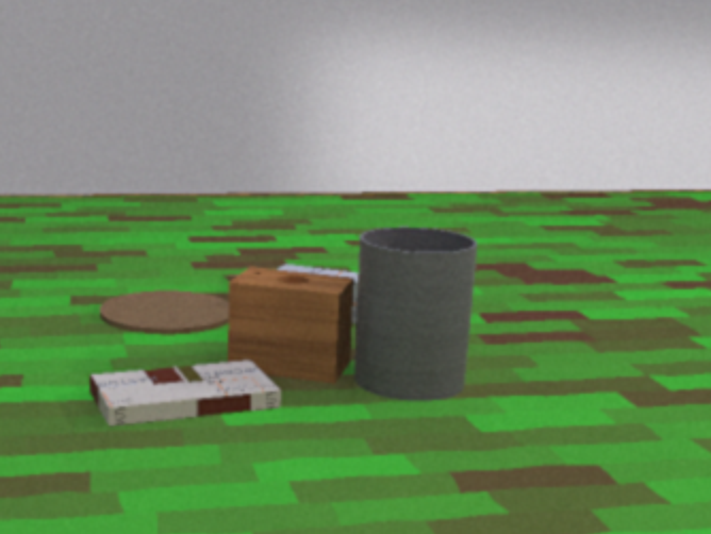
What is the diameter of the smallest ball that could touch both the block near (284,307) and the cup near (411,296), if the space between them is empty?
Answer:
0.7cm
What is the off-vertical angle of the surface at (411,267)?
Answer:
0°
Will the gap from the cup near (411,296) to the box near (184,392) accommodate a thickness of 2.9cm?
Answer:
yes
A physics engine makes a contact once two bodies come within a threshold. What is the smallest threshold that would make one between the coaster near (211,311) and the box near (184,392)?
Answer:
9.0cm
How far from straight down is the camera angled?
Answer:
76°
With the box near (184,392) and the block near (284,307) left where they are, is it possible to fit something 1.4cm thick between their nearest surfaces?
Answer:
no
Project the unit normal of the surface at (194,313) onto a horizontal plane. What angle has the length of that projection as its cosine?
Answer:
90°
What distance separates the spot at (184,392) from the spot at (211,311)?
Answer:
17.4cm
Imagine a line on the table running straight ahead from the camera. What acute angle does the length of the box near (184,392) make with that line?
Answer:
65°
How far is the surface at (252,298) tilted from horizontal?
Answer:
90°
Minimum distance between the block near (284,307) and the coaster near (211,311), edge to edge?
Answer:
4.6cm
